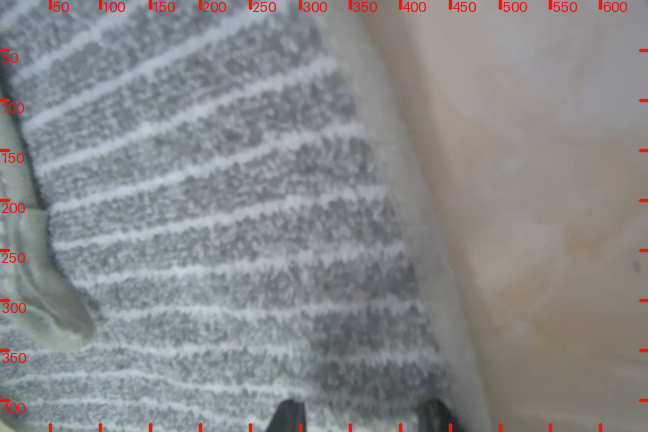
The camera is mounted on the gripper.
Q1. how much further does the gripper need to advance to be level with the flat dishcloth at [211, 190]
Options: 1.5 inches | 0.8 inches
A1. 0.8 inches

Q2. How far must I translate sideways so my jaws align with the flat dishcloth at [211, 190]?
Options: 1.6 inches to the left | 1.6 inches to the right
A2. 1.6 inches to the left

